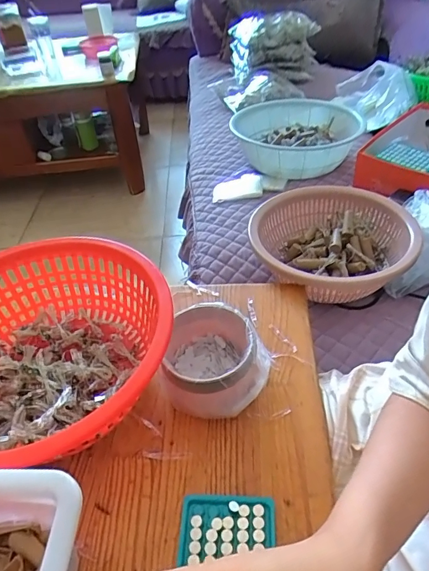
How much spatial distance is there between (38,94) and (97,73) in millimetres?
216

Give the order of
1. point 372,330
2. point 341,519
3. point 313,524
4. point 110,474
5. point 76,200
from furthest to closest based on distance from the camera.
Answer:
point 76,200, point 372,330, point 110,474, point 313,524, point 341,519

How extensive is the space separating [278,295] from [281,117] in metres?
0.654

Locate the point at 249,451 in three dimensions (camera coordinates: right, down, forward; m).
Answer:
(0.041, 0.192, 0.483)

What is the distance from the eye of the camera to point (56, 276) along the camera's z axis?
2.021 feet

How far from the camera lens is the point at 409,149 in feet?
2.888

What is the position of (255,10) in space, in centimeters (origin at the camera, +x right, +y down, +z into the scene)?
(13.1, -87.3, 132.3)

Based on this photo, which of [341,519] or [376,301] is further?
[376,301]

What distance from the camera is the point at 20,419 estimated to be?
0.481 m

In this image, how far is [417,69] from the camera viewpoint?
109.6 cm

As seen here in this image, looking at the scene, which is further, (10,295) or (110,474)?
(10,295)

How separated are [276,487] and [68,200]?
1.666 m

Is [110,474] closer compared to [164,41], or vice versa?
[110,474]

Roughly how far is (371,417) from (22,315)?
499 millimetres

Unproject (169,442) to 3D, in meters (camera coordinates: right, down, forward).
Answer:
(-0.053, 0.187, 0.495)

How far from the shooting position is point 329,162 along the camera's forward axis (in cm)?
94.1

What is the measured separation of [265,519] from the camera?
1.388 ft

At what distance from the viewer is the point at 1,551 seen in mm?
372

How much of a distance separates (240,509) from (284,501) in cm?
4.8

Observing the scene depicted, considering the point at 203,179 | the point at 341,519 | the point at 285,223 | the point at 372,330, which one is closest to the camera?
the point at 341,519

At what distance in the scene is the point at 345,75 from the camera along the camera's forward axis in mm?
1449

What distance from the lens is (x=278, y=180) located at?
965 millimetres

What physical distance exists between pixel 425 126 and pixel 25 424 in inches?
40.66
